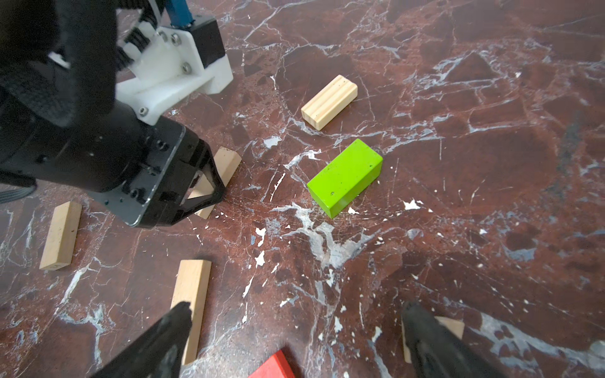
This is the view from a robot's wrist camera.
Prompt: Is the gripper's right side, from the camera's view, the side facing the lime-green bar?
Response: yes

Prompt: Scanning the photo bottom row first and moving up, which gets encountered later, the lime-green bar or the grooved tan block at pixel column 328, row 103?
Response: the grooved tan block

